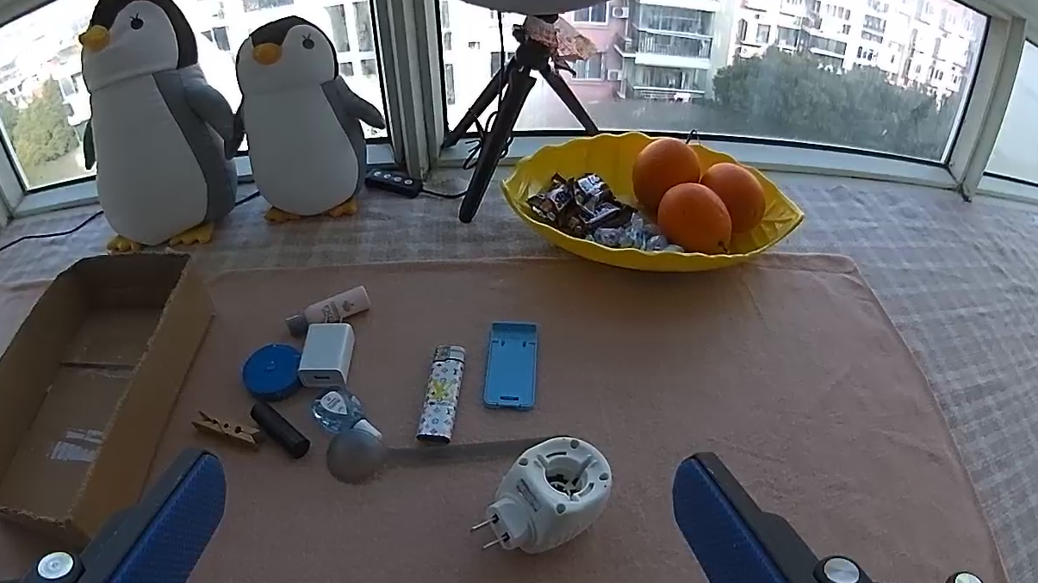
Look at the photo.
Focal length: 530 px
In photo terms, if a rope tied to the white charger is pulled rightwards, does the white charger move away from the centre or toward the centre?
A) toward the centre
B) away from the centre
A
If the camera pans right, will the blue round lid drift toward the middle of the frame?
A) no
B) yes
A
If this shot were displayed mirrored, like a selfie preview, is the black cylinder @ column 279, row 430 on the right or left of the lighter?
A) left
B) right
B
